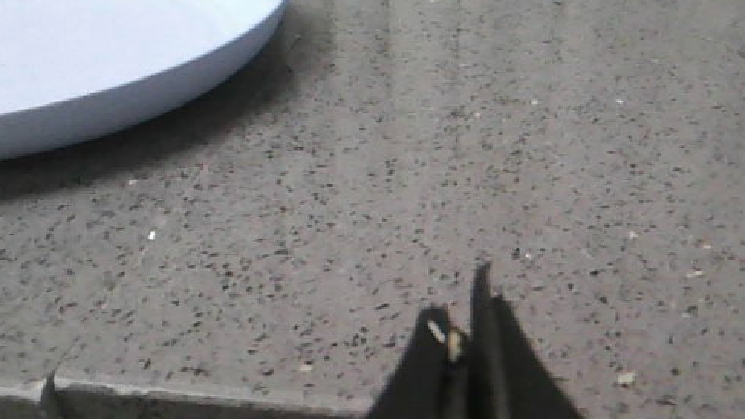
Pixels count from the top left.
What left-right and up-down translation of the end effector aligns it with the plate at pixel (106, 22), leaving depth alone? A rough figure will do.
Along its own axes, the gripper should go toward the plate at pixel (106, 22) by 17 centimetres to the left and 0 centimetres up.

Measured only along the gripper's pointing direction, how far away from the fingertips is the plate at pixel (106, 22)? A rough figure will do.
The approach-axis offset between the TCP and the plate at pixel (106, 22) is 26 centimetres.

